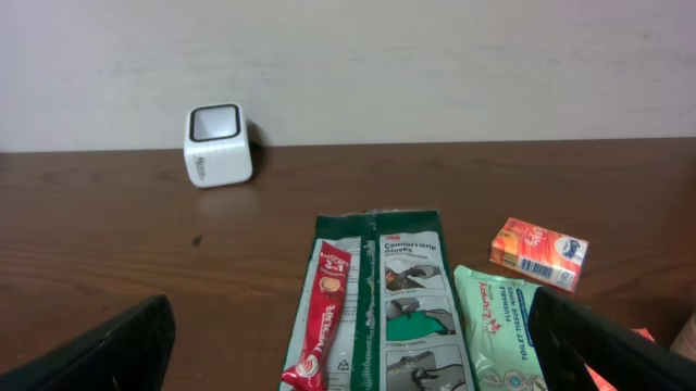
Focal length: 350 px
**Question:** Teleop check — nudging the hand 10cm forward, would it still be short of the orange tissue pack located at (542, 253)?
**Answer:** yes

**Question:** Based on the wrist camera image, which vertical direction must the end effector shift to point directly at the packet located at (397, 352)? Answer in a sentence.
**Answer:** In the wrist camera image, pointing straight at the packet located at (397, 352) requires the gripper to move down.

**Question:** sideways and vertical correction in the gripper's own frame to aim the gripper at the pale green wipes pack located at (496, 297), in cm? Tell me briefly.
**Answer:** Move 11.6cm right and 11.4cm down.

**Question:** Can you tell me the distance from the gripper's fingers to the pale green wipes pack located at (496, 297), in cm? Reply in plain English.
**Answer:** Distance from the fingertips to the pale green wipes pack located at (496, 297): 21.7cm.

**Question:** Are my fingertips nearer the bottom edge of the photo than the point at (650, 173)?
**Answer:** Yes.

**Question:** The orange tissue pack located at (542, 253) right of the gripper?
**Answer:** yes

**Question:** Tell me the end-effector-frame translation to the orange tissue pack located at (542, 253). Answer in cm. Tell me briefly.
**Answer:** The gripper should go 17.9cm right, 11.2cm down and 19.9cm forward.

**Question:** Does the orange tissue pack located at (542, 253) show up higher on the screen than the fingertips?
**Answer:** Yes.

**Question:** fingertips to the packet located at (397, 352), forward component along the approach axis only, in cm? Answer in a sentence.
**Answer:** The forward offset of the packet located at (397, 352) from the gripper's fingertips along the approach axis is 10.8cm.

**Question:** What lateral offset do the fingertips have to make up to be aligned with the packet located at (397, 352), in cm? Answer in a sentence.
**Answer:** For the fingers to line up with the packet located at (397, 352), the hand should shift 3.7cm right.

